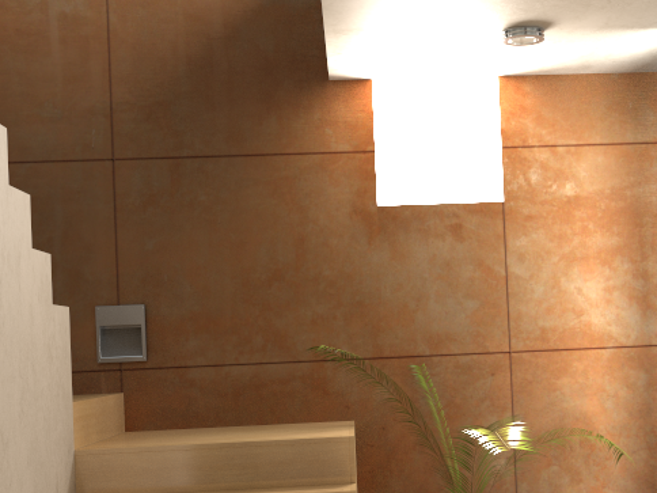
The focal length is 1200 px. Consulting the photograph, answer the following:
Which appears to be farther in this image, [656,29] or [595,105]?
[595,105]

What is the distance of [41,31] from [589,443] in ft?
10.5

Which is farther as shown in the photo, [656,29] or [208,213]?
[208,213]

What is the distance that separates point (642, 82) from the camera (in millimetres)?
5705

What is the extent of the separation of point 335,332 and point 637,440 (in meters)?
1.52

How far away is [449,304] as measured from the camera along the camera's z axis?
5636 mm

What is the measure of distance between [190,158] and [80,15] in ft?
2.72

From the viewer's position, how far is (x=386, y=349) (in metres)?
5.62

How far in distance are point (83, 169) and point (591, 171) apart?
2371 mm

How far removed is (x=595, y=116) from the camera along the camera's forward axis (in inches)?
224

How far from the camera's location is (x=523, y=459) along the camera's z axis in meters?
5.23

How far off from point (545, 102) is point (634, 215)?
2.25 feet

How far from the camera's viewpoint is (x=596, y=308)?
18.4 feet

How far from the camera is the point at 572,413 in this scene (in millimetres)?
5579

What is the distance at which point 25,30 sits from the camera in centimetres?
579

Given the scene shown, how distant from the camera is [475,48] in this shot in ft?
17.0

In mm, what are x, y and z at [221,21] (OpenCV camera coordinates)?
(-489, -1048, 5776)

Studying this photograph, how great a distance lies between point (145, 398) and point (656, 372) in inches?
94.3

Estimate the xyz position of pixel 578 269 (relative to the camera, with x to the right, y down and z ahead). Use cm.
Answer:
(119, 11, 564)

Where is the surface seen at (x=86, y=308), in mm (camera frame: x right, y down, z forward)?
(-1105, 291, 5675)

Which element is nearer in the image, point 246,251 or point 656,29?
point 656,29
